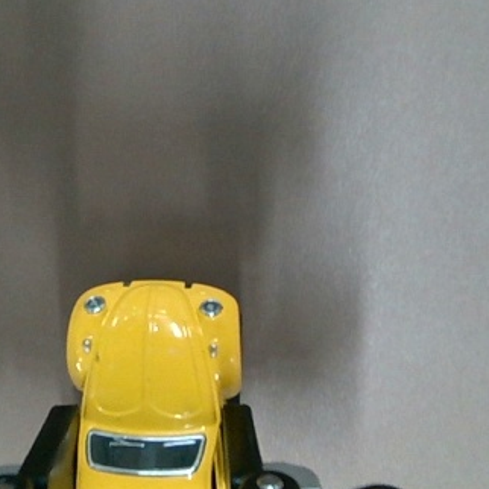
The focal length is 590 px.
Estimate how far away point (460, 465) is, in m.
0.17
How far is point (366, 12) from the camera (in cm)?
15.6
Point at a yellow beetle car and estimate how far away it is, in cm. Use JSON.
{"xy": [154, 345], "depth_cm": 13.6}
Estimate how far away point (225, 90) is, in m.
0.16
